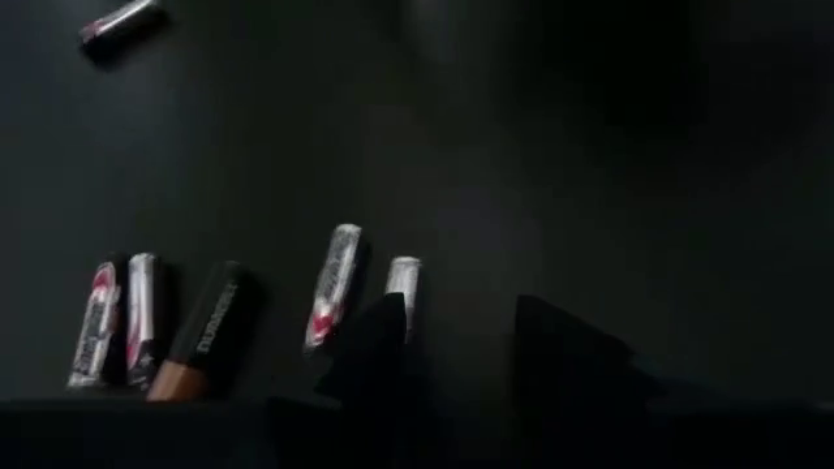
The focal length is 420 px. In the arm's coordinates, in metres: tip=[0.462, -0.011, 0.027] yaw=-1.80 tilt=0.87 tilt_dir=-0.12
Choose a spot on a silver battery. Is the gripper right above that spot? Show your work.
Silver battery: pixel (143, 357)
Going straight down, the gripper lands at: (462, 331)
Offset right in the picture: about -0.094 m
Offset up in the picture: about -0.007 m
Picture right, in the arm's axes = (cos(yaw), sin(yaw)) = (cos(-1.80), sin(-1.80)) = (-0.227, -0.974)
Picture up, in the arm's axes = (-sin(yaw), cos(yaw)) = (0.974, -0.227)
Move = offset right * picture right + offset up * picture up = -0.094 * (-0.227, -0.974) + (-0.007) * (0.974, -0.227) = (0.015, 0.093) m
New position = tip + move = (0.462, -0.011) + (0.015, 0.093) = (0.477, 0.082) m
Distance to move = sqrt(0.015^2 + 0.093^2) = 0.094 m
Lined up (within 0.02 m)? 0.094 >= 0.02, so no
